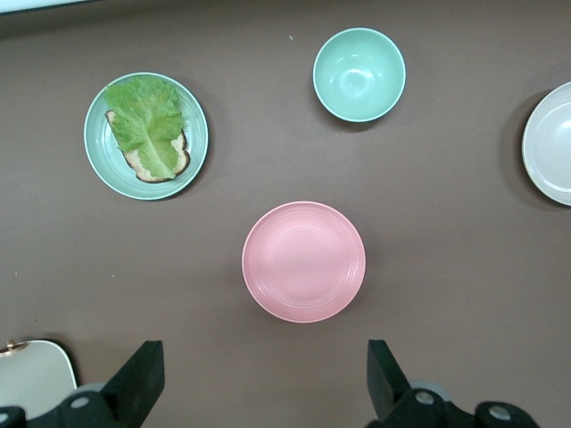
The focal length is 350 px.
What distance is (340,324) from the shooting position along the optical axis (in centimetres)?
58.8

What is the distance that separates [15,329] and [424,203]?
2.424ft

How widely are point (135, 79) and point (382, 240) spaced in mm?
473

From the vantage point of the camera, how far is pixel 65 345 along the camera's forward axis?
0.604 metres

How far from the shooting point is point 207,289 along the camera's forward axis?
59.1 centimetres

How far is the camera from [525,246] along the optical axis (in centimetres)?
56.9

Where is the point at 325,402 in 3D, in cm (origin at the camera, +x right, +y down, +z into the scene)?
(6.4, 32.2, 59.8)

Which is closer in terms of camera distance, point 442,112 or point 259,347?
point 442,112

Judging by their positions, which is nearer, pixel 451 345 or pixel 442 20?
pixel 442 20

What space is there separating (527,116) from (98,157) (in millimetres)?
700

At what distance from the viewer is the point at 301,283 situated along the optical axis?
1.899 ft

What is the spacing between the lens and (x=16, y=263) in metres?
0.595

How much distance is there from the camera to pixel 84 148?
0.578 meters

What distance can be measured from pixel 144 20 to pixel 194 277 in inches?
17.00

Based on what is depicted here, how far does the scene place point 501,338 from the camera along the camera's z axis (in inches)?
22.88

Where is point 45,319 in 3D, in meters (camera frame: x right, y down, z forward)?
(-0.426, 0.179, 0.601)

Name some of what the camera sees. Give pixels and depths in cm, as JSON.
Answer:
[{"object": "pink plate", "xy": [303, 259], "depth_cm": 57.8}]
